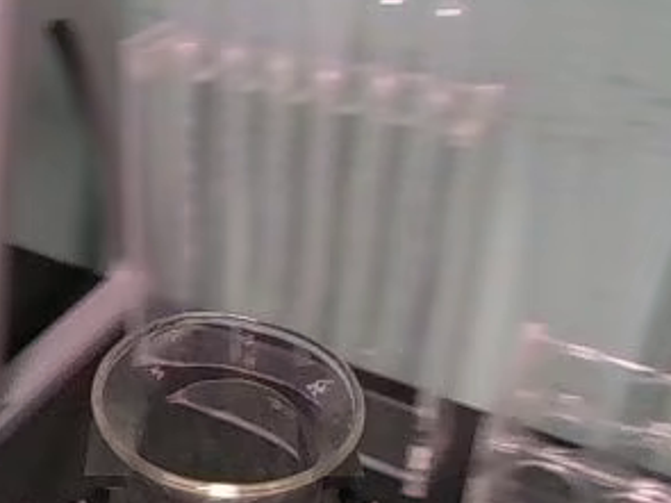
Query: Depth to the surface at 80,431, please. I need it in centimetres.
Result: 42.6 centimetres
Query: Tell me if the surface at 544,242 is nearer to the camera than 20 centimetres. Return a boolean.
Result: False
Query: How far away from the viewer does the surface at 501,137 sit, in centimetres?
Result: 40.5 centimetres
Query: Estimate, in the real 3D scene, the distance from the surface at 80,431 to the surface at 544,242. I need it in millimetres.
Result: 232 millimetres
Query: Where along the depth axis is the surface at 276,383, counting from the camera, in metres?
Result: 0.170 metres
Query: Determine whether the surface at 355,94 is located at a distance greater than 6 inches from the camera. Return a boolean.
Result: True
